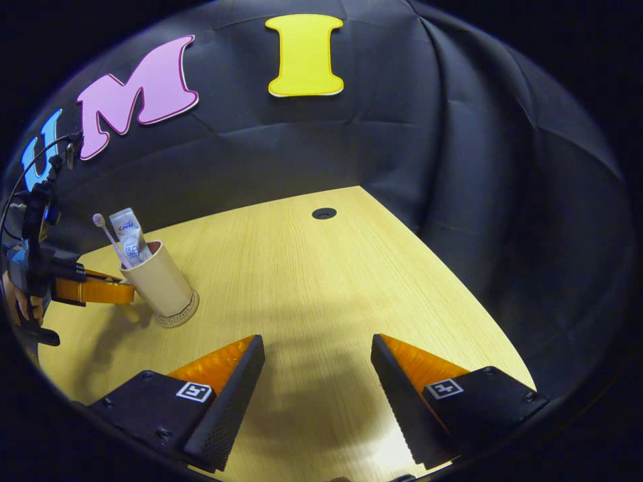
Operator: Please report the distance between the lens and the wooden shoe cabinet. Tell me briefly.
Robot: I don't see any wooden shoe cabinet in this image.
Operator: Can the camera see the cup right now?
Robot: yep
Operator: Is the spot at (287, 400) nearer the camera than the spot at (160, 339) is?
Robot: yep
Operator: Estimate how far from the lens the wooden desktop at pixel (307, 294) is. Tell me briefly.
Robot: 28.1 centimetres, roughly.
